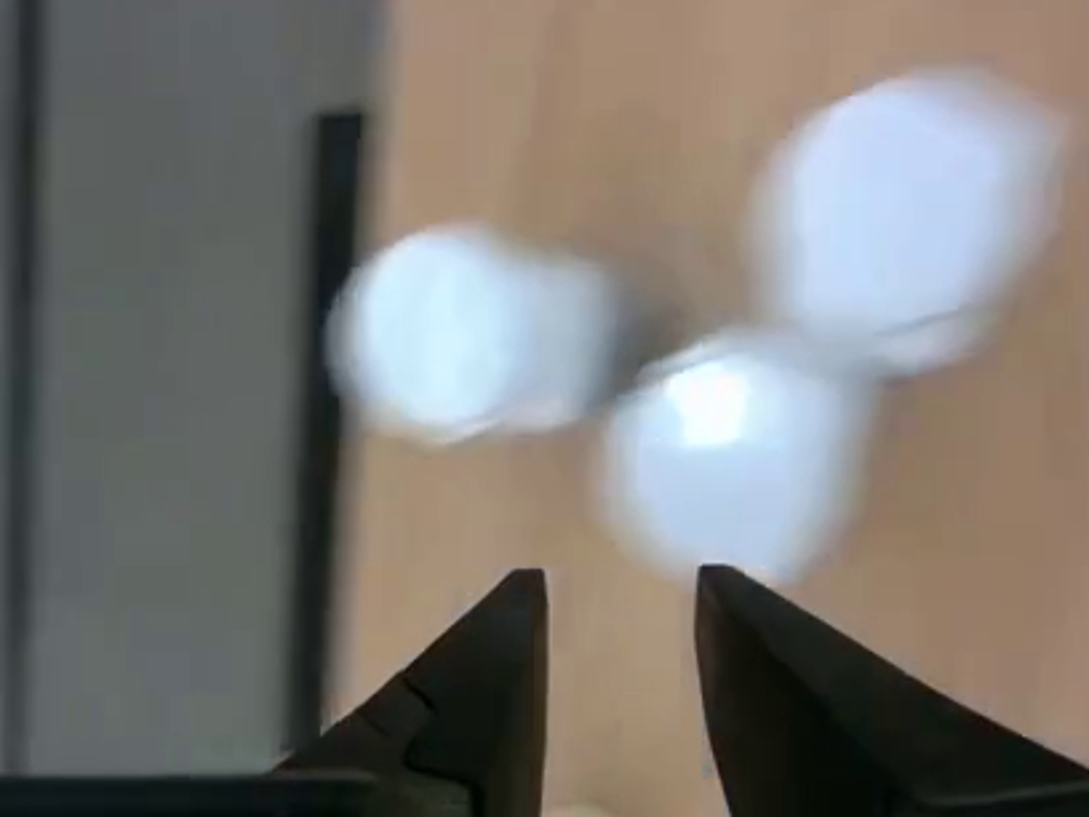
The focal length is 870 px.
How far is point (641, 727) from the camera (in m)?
0.253
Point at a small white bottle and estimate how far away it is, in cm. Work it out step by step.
Location: (473, 319)
Edge pixels: (464, 224), (491, 431)
Apparent size = sqrt((491 - 464)^2 + (431 - 224)^2) = 209 px
Real size ≈ 4.2 cm
Depth = focal length * real size / apparent size = 870 * 4.2 / 209 = 17.5 cm
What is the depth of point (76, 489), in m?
1.442
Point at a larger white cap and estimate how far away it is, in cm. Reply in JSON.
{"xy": [908, 196], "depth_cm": 15.6}
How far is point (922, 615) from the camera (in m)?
0.265
